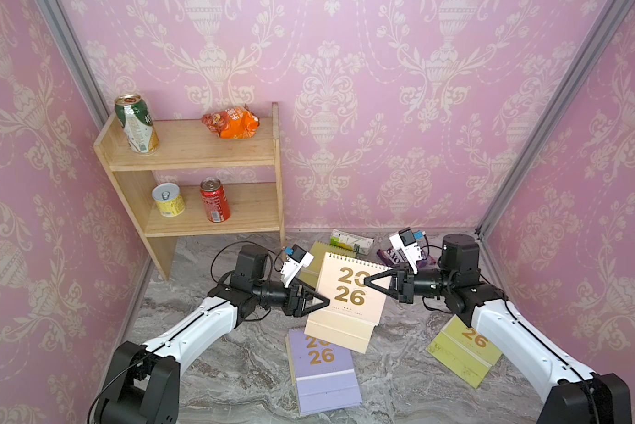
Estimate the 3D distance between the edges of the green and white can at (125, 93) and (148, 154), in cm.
12.6
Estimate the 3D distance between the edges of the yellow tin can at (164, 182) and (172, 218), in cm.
10.3
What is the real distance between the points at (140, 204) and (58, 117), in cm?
25.8
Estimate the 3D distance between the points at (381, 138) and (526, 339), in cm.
67.7
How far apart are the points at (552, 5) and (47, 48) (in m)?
1.09
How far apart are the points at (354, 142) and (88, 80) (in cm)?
70.4
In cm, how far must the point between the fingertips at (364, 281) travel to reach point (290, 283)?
16.2
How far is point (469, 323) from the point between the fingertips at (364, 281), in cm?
22.2
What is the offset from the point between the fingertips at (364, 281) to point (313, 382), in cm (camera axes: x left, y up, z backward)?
11.0, -25.8, -10.9
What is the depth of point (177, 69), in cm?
84.0
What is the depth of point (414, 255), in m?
0.70
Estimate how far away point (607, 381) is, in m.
0.43
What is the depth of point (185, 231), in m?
0.94
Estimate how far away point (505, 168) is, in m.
1.06
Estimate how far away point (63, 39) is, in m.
0.76
